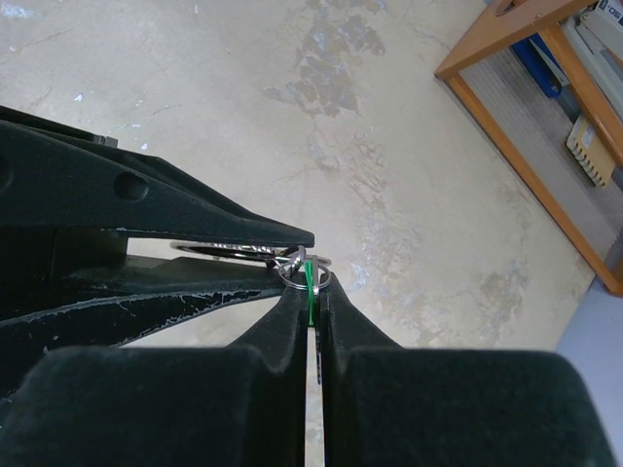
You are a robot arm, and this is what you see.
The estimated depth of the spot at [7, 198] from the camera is 8cm.
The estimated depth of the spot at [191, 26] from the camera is 40cm.
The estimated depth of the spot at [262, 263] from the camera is 16cm.
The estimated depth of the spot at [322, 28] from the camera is 45cm.
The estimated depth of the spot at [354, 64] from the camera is 47cm.
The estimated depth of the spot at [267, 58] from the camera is 43cm.
